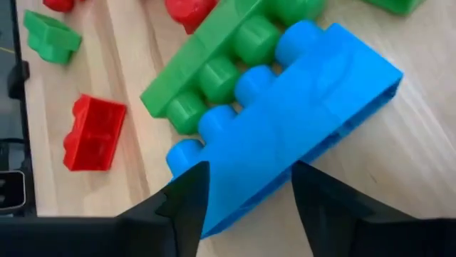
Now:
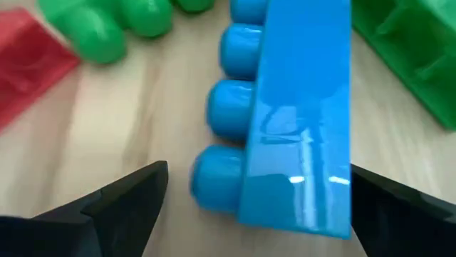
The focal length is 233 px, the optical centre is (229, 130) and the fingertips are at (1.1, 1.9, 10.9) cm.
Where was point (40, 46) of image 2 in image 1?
[103, 109]
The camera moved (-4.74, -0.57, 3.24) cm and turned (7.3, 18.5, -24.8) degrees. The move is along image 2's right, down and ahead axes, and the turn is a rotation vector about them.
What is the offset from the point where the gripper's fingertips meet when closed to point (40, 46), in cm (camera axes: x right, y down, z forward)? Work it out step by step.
Same point in image 1: (103, 109)
Lens distortion: small
With the camera's turn undone = (103, 109) rotated by (-7.3, -18.5, 24.8) degrees = (9, 55)
Shift in x = 9 - 40 = -31 px
Pixels from centre = 9 - 229 = -220 px
Depth = (focal length × move right - pixels from centre × move ahead) / shift = (233 × (-4.74) - (-220) × 3.24) / (-31) = (-1104.42 - (-712.8)) / (-31) = -391.62 / (-31) = 12.6 cm
Right of the camera ≈ -10.4 cm
Down from the camera ≈ -4.6 cm
Offset = (right, down, depth) - fingertips = (-10.4, -4.6, 12.6) - (1.1, 1.9, 10.9) = (-11.5, -6.5, 1.7) cm
Would the fingertips close on that exact spot? no
